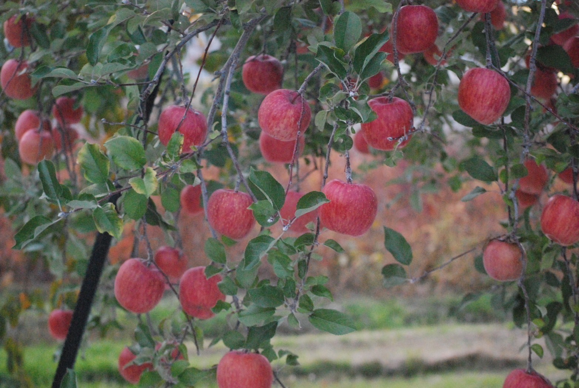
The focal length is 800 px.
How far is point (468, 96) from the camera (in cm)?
122.9
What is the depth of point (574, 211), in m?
1.239
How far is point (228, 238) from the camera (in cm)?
124.0
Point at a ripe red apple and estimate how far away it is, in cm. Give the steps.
Position in the image: (348, 207)
Edges: (322, 190), (375, 216)
Apparent size = sqrt((375 - 322)^2 + (216 - 190)^2) = 59 px
Real size: about 8.5 cm
Depth = focal length * real size / apparent size = 800 * 8.5 / 59 = 115.3 cm
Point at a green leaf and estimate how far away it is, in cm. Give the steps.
Position in the image: (332, 321)
Edges: (309, 315), (355, 328)
Apparent size = sqrt((355 - 309)^2 + (328 - 315)^2) = 48 px
Real size: about 6.6 cm
Depth = focal length * real size / apparent size = 800 * 6.6 / 48 = 110.0 cm
